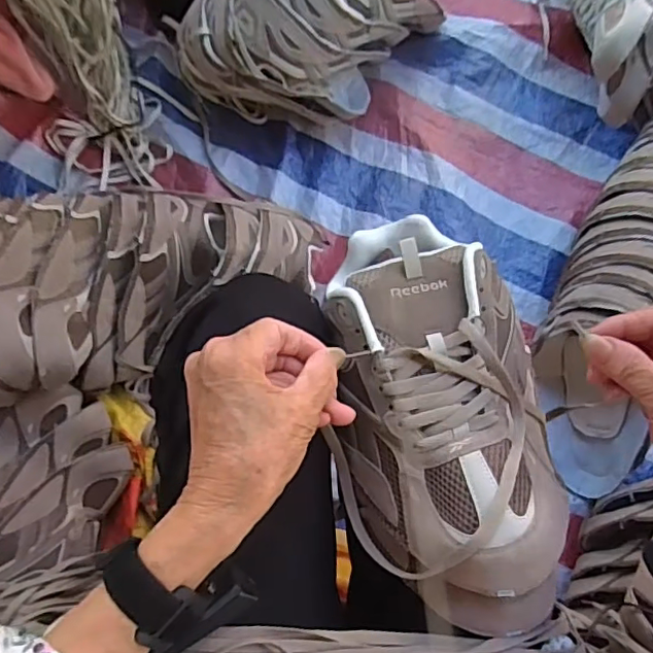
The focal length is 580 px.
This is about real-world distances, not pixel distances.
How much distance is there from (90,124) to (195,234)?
0.33 meters

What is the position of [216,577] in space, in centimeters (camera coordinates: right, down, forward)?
(-6.3, 14.7, 31.7)

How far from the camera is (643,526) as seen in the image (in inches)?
26.23

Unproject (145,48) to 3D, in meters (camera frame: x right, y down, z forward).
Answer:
(-0.269, -0.403, 0.999)

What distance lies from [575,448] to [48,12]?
2.844 ft

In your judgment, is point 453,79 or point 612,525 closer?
point 612,525

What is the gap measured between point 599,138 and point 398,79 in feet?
1.06

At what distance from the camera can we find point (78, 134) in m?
0.94

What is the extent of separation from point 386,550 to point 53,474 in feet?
1.55

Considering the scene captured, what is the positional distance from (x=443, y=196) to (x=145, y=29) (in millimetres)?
531

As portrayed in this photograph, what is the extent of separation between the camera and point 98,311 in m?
0.72

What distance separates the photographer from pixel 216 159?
93.1 cm

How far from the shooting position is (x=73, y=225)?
28.62 inches

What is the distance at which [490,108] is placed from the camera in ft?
3.19

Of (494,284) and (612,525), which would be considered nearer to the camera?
(494,284)

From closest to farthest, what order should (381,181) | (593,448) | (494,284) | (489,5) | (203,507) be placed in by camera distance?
(203,507), (494,284), (593,448), (381,181), (489,5)

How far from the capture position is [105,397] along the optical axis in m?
0.80

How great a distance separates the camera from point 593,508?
76.2 centimetres

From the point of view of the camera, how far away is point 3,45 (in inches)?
33.23

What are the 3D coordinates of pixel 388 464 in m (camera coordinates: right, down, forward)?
(0.042, 0.092, 0.368)

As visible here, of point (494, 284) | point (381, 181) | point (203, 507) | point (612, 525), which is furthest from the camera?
point (381, 181)

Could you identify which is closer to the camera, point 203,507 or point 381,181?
point 203,507

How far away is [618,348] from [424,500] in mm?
147
